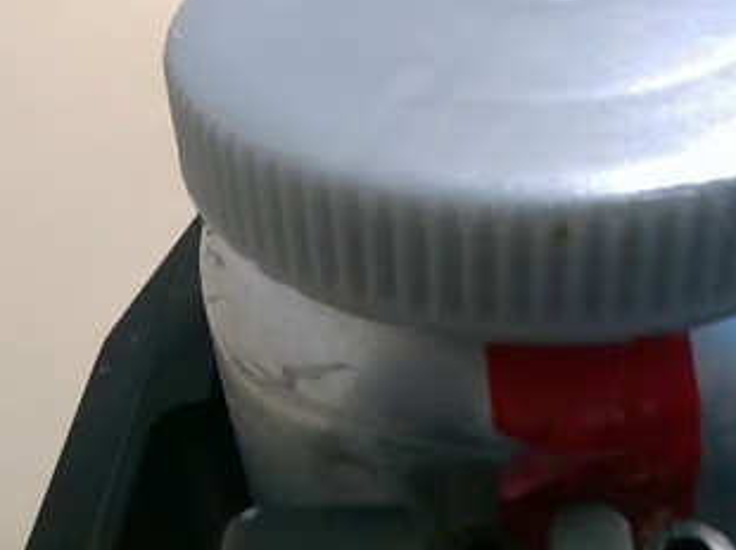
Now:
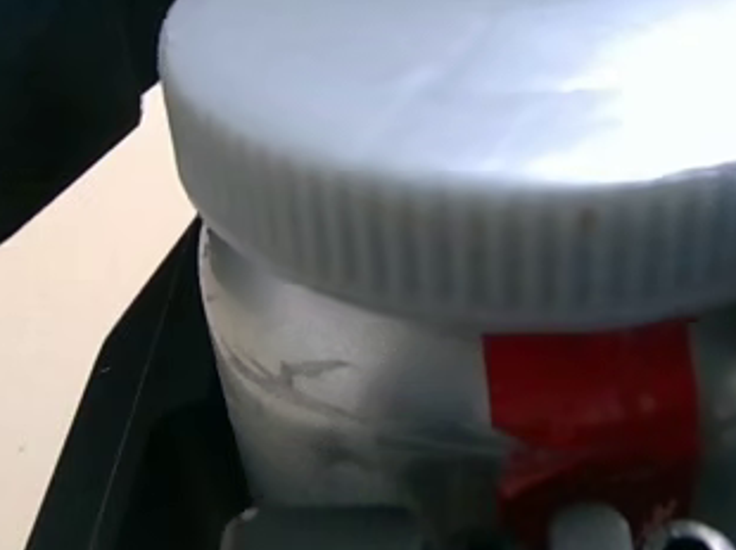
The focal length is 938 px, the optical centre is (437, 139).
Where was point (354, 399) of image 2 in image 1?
moved
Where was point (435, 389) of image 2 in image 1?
moved
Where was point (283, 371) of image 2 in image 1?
on the gripper
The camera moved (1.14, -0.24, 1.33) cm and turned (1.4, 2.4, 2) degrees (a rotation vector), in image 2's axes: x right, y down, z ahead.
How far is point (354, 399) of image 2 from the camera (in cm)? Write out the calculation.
Same point in image 1: it moved, so can't triangulate
Depth: about 7.0 cm
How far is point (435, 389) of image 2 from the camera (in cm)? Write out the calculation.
Same point in image 1: it moved, so can't triangulate
Depth: about 6.7 cm
